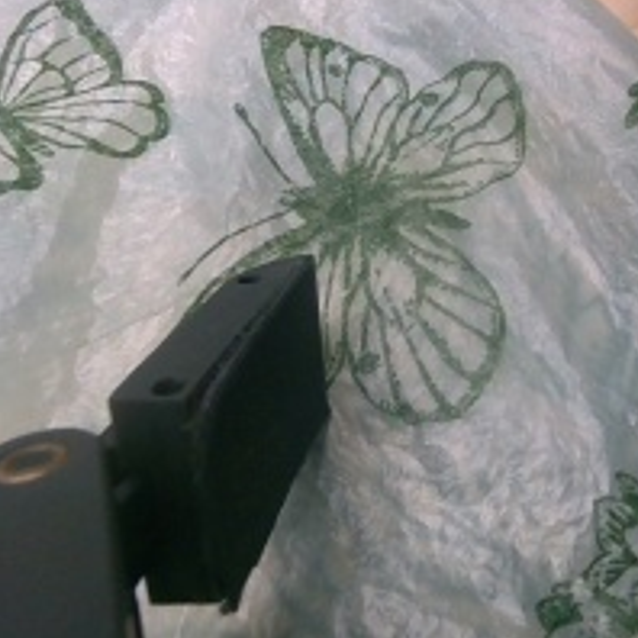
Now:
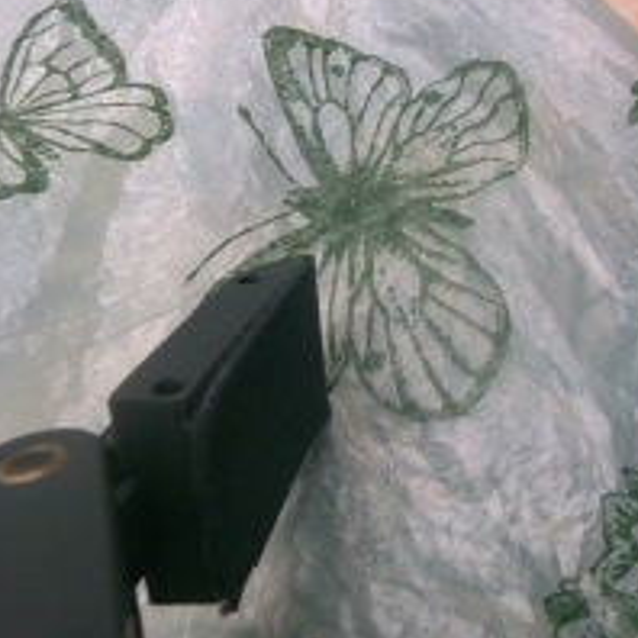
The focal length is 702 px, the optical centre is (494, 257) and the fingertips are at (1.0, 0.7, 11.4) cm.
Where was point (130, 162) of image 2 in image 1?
[125, 159]
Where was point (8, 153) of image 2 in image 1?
[2, 149]
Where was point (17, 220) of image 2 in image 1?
[10, 217]
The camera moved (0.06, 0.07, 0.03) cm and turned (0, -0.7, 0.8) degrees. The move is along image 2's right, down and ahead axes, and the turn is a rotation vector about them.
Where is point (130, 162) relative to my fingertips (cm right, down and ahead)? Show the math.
Same point in image 1: (125, 159)
Lens distortion: small
Without the rotation = (125, 159) rotated by (0, 0.7, -0.8) degrees = (135, 165)
Shift in x = 135 − 130 = 5 px, too small to triangulate
Depth by eye ≈ 12.7 cm
Right of the camera = (x − centre x) × depth ÷ focal length = (130 − 494) × 12.7 ÷ 702 = -6.6 cm
Down from the camera = (y − centre y) × depth ÷ focal length = (162 − 257) × 12.7 ÷ 702 = -1.7 cm
From the fingertips = (right, down, depth) − fingertips = (-6.6, -1.7, 12.7) − (1.0, 0.7, 11.4) = (-7.6, -2.4, 1.3) cm
Would closing now pinch that exact spot? no
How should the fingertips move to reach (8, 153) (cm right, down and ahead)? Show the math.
Same point in image 1: (2, 149)
Lens distortion: small
Without the rotation = (2, 149) rotated by (0, 0.7, -0.8) degrees = (13, 157)
Shift in x = 13 − 8 = 5 px, too small to triangulate
Depth by eye ≈ 12.8 cm
Right of the camera = (x − centre x) × depth ÷ focal length = (8 − 494) × 12.8 ÷ 702 = -8.9 cm
Down from the camera = (y − centre y) × depth ÷ focal length = (153 − 257) × 12.8 ÷ 702 = -1.9 cm
From the fingertips = (right, down, depth) − fingertips = (-8.9, -1.9, 12.8) − (1.0, 0.7, 11.4) = (-9.9, -2.6, 1.4) cm
Would closing now pinch that exact spot? no
